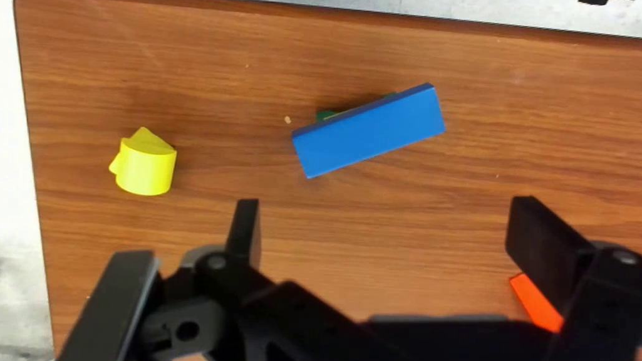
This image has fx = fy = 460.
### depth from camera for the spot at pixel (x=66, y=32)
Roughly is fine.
The spot at pixel (x=66, y=32) has a depth from the camera of 12 inches.

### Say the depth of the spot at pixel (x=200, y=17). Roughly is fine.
Judging by eye, the spot at pixel (x=200, y=17) is 12 inches from the camera.

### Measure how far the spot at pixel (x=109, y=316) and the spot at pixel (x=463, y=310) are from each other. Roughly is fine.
The vector from the spot at pixel (x=109, y=316) to the spot at pixel (x=463, y=310) has a length of 14 inches.

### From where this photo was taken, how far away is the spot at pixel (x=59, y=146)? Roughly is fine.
Seen from the camera, the spot at pixel (x=59, y=146) lies at a depth of 13 inches.

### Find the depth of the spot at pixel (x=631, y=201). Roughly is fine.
Seen from the camera, the spot at pixel (x=631, y=201) lies at a depth of 15 inches.

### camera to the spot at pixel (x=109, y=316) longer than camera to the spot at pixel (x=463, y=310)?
nope

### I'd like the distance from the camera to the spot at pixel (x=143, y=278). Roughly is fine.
In this image, the depth of the spot at pixel (x=143, y=278) is roughly 4 inches.

